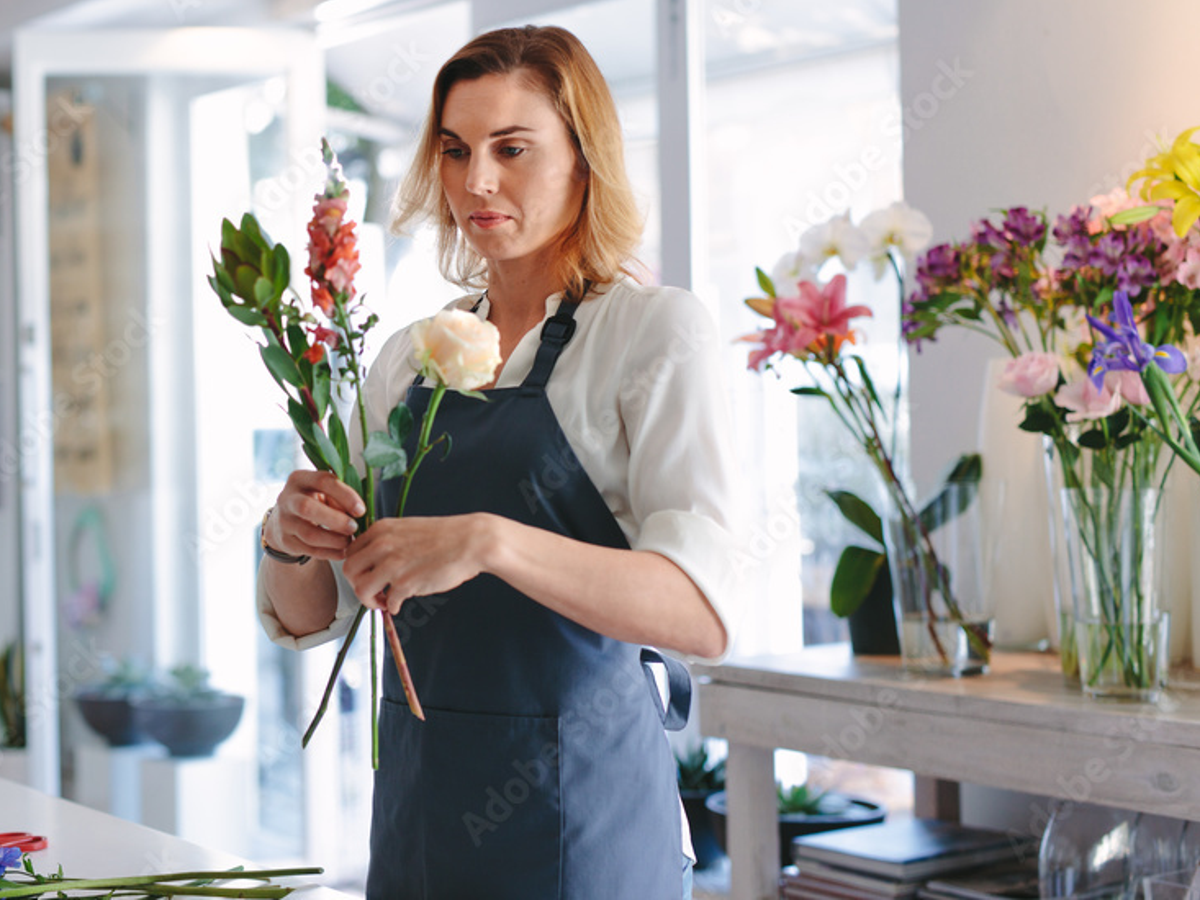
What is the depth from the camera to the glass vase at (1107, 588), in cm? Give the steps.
Opposite edges: (1102, 453), (1115, 698)
Real size across the view ~ 32.2 cm
Size in pixels = sqrt((1115 - 1102)**2 + (698 - 453)**2) = 245 px
Focal length ~ 1500 px
Depth = focal length * real size / size in pixels = 1500 * 32.2 / 245 = 197.1 cm
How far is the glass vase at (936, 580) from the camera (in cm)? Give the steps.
Opposite edges: (949, 484), (936, 675)
Real size across the view ~ 28.4 cm
Size in pixels = sqrt((949 - 936)**2 + (675 - 484)**2) = 191 px
Depth = focal length * real size / size in pixels = 1500 * 28.4 / 191 = 223.0 cm
